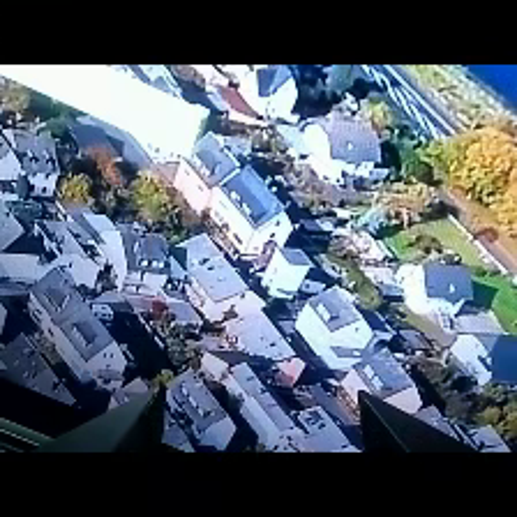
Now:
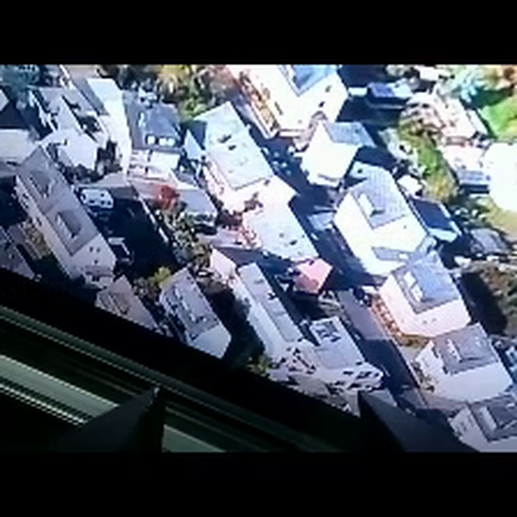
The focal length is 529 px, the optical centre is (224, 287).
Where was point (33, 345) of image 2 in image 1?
out of view
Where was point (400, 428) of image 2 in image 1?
on the gripper
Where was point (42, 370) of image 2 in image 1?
out of view
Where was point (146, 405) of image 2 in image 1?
on the gripper
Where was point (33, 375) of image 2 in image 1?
out of view
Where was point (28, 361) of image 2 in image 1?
out of view
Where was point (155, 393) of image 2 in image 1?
on the gripper
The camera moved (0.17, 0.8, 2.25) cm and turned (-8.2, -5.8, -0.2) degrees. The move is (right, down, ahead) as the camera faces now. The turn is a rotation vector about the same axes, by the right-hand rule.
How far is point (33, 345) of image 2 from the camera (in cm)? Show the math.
In image 1: out of view, so can't triangulate
Estimated depth ≈ 45.3 cm
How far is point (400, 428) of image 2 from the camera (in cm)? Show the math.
In image 1: it moves with the camera, so can't triangulate
Estimated depth ≈ 15.4 cm
